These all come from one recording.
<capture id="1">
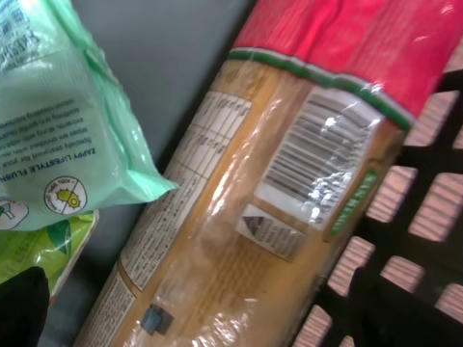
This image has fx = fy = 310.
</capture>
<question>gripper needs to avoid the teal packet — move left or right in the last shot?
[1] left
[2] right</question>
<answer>2</answer>
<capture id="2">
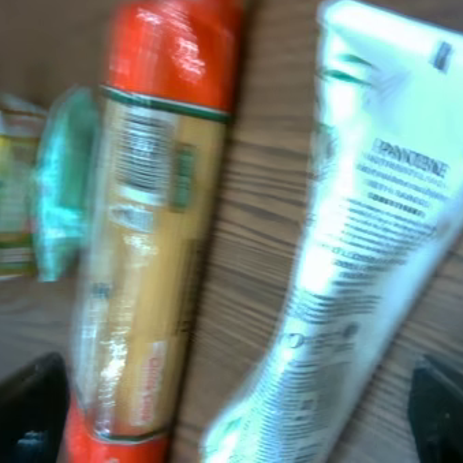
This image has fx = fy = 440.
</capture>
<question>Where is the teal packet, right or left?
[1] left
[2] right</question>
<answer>1</answer>
